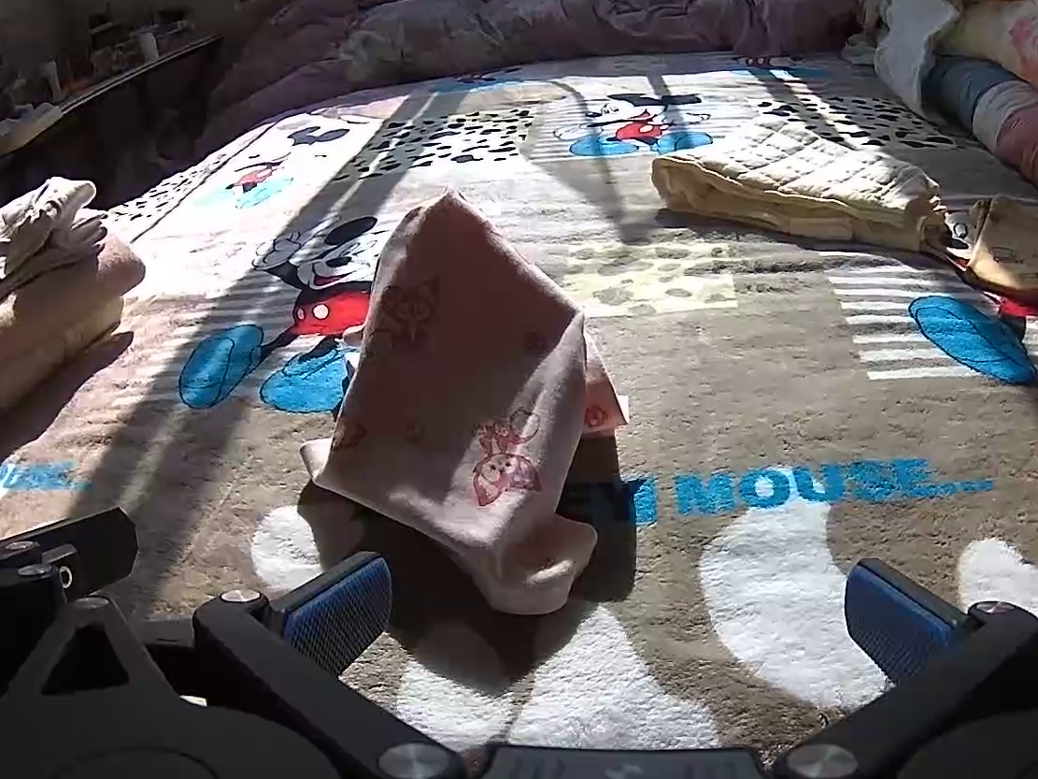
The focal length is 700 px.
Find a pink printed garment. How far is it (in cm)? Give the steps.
Position in the image: (479, 385)
Opposite edges: (405, 524), (563, 294)
Apparent span = √((563 − 405)² + (524 − 294)²) = 279 px
Real span ≈ 14.7 cm
Depth = focal length × real span / apparent span = 700 × 14.7 / 279 = 36.9 cm
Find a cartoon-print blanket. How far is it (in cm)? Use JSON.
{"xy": [827, 407], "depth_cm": 42.3}
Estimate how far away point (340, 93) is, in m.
1.38
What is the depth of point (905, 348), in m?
0.47
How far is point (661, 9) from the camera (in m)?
1.41
